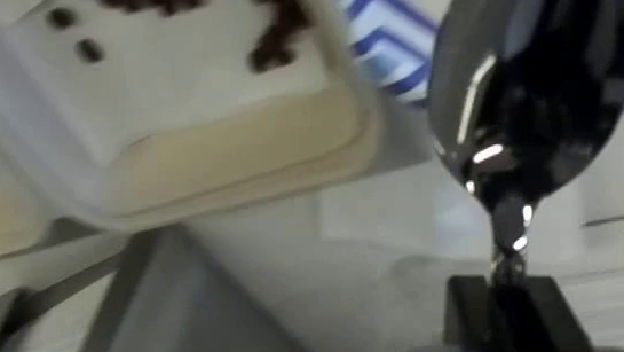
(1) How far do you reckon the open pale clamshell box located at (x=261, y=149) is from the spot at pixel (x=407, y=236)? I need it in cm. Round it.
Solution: 9cm
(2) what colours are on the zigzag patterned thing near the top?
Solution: blue and white
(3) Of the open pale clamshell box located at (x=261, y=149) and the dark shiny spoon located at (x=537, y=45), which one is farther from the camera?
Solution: the open pale clamshell box
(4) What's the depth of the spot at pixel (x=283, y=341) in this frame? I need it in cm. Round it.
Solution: 45cm
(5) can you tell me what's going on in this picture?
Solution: it's a blurry close-up of a shiny spoon beside a pale container with some dark reddish bits in it, with a blue and white patterned item behind.
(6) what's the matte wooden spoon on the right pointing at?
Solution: the spoon on the right isn't matte wood, it's shiny and reflective.
